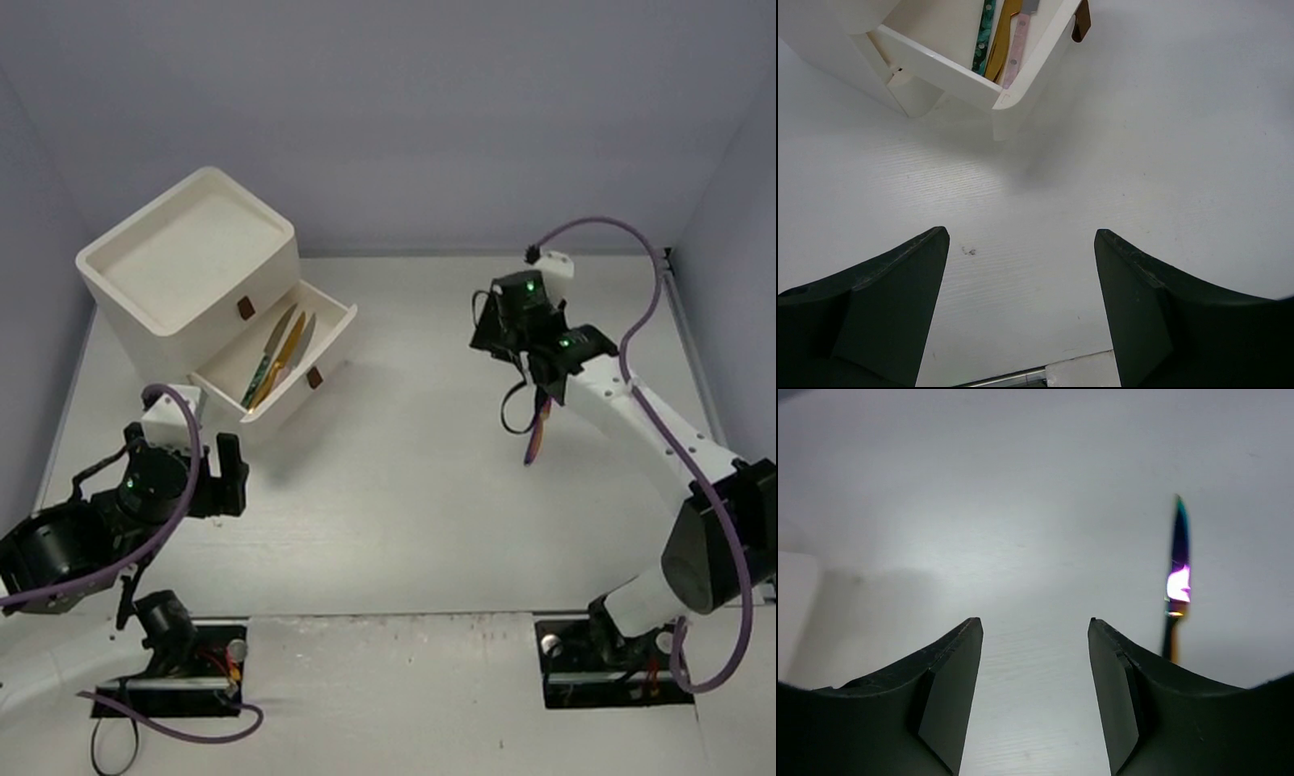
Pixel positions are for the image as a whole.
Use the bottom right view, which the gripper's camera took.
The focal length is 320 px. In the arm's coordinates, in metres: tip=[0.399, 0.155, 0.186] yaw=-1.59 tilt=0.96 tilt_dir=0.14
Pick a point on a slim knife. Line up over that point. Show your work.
Slim knife: pixel (1178, 563)
Going straight down, the gripper lands at: (1078, 615)
Gap right in the picture ≈ 0.099 m
Gap up in the picture ≈ 0.051 m
Picture right, in the arm's axes = (cos(yaw), sin(yaw)) = (cos(-1.59), sin(-1.59)) = (-0.019, -1.000)
Picture up, in the arm's axes = (-sin(yaw), cos(yaw)) = (1.000, -0.019)
Move = gap right × picture right + gap up × picture up = 0.099 × (-0.019, -1.000) + 0.051 × (1.000, -0.019) = (0.049, -0.100) m
Goal = tip + move = (0.399, 0.155) + (0.049, -0.100) = (0.448, 0.055) m
Length of the move = √(0.049² + (-0.100)²) = 0.111 m
Lined up before moving (within 0.02 m)? 0.111 ≥ 0.02, so no
